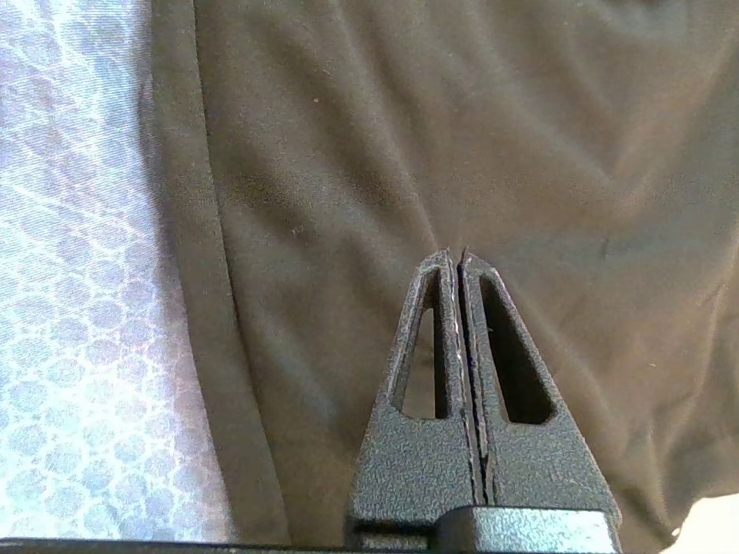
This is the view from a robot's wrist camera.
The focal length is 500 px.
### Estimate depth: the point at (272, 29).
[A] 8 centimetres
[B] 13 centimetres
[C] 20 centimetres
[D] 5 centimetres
B

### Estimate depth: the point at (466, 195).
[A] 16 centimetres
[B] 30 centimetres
A

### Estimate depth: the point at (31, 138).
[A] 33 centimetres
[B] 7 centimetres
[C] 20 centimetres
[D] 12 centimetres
D

